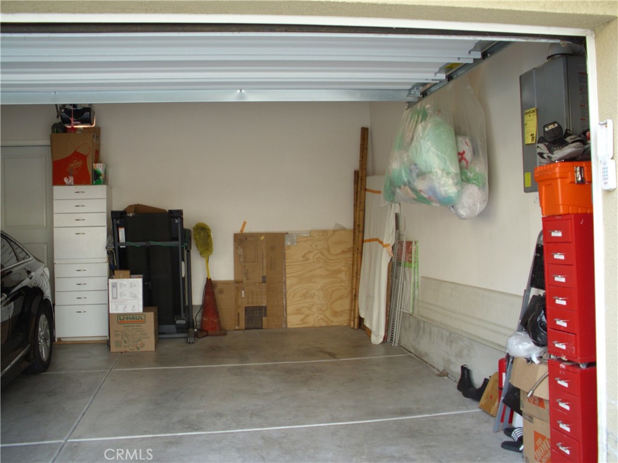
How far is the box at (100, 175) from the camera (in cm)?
784.8
